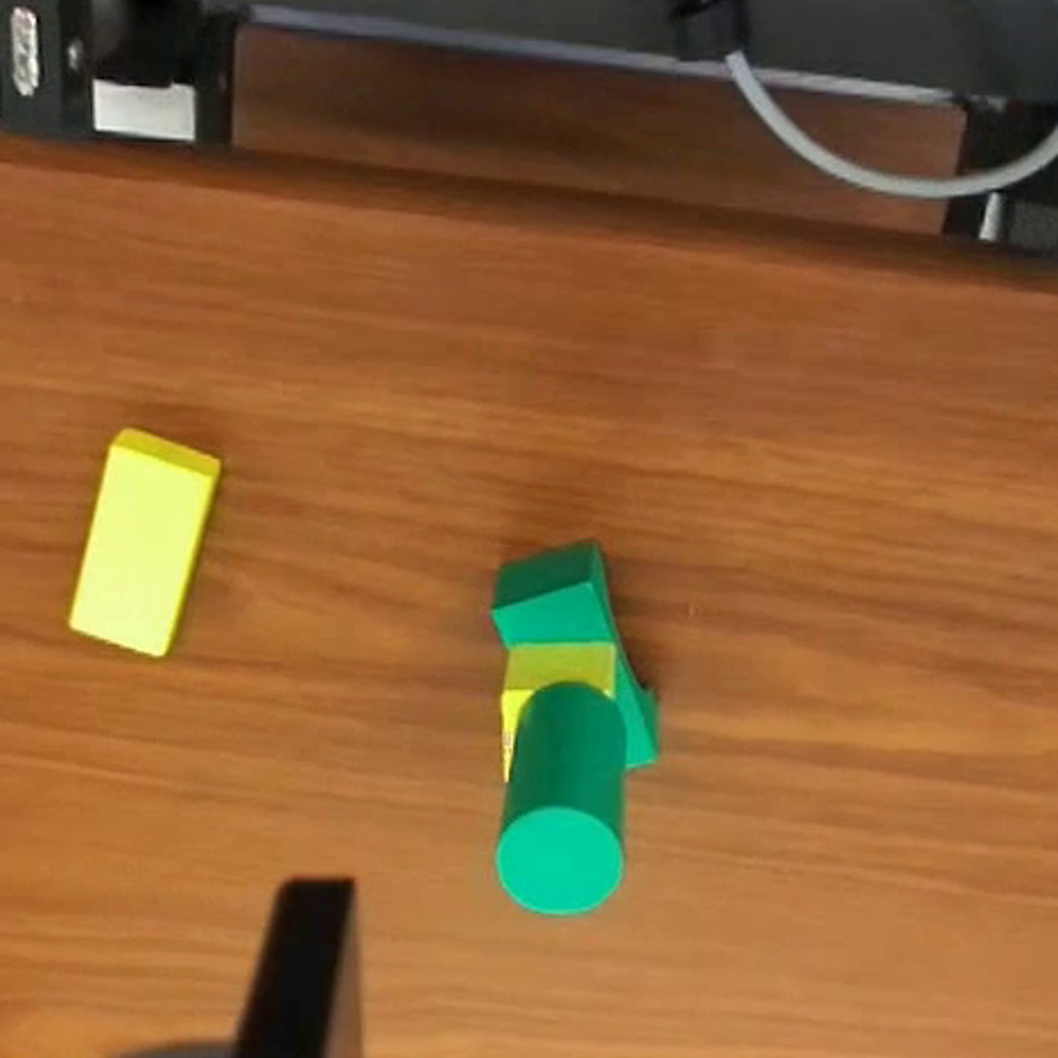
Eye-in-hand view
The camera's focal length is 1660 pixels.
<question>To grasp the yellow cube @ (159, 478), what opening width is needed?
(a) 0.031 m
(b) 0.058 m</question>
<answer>(a) 0.031 m</answer>
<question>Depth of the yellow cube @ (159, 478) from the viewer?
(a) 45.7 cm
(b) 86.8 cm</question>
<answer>(a) 45.7 cm</answer>
